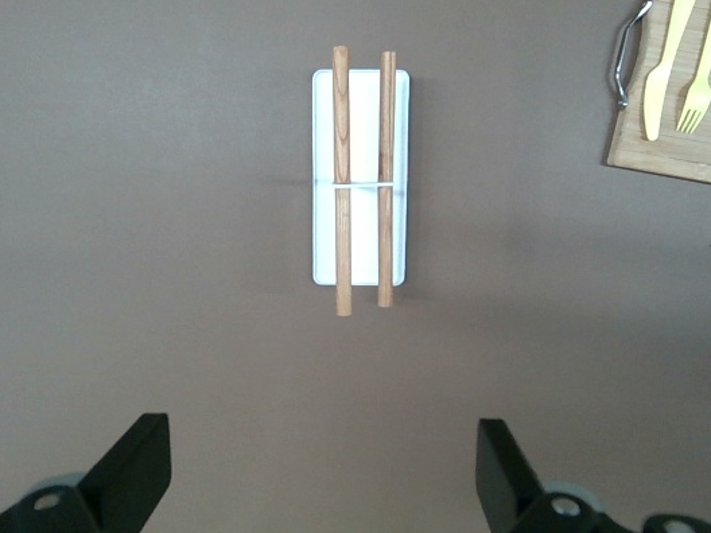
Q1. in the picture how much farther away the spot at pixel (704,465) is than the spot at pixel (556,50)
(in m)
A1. 0.092

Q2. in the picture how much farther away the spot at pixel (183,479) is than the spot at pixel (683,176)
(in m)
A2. 0.087

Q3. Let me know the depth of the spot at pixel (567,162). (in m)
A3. 0.587

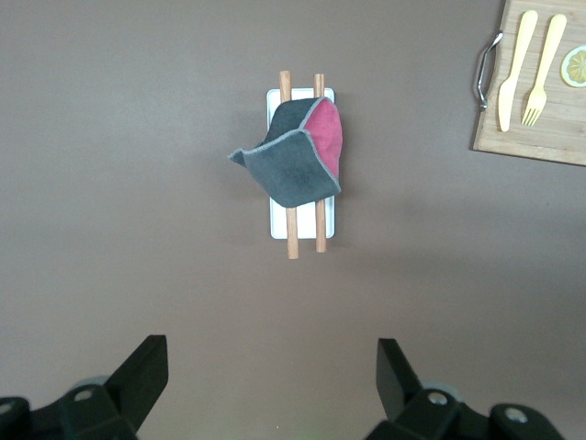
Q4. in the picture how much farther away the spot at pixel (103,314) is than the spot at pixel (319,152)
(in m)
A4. 0.172

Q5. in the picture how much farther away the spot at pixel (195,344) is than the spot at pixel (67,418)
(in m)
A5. 0.548

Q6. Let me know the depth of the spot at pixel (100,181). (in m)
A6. 0.599

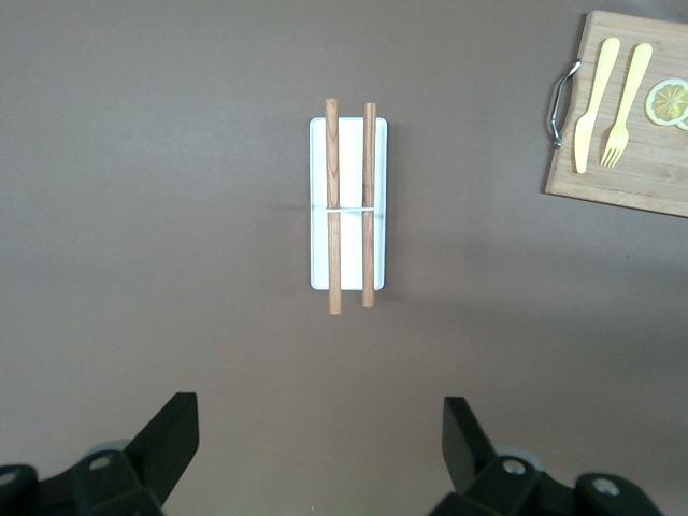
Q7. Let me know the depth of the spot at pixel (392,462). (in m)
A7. 0.660

